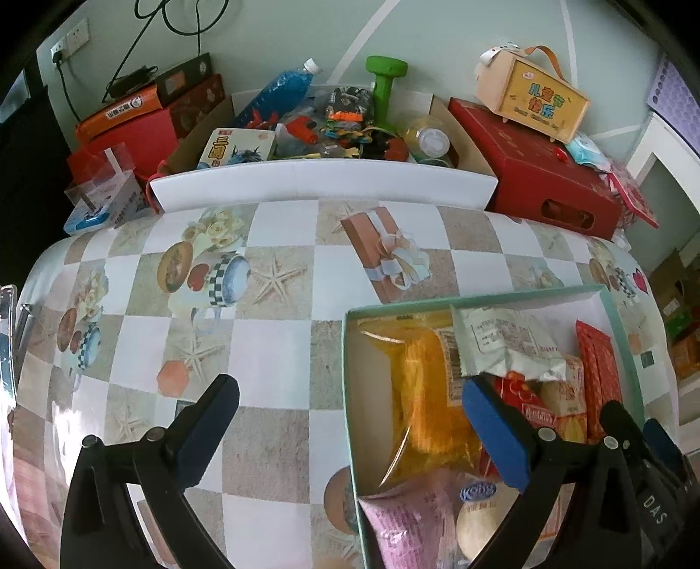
1. Distance of pixel (369, 398) from the lens? Round it. Don't use digits.
Seventeen centimetres
2. Depth of pixel (467, 293) from the viewer? Round it. Don't use digits.
Twenty-two centimetres
3. Calculate the distance from pixel (467, 293) to pixel (152, 233). Round it. Don't use digits.
Thirty-two centimetres
4. How far do you reckon pixel (442, 511) is from pixel (434, 82)? Round it. Don't use digits.
Sixty-one centimetres
5. camera to pixel (257, 226) longer than camera to pixel (332, 428)?
Yep
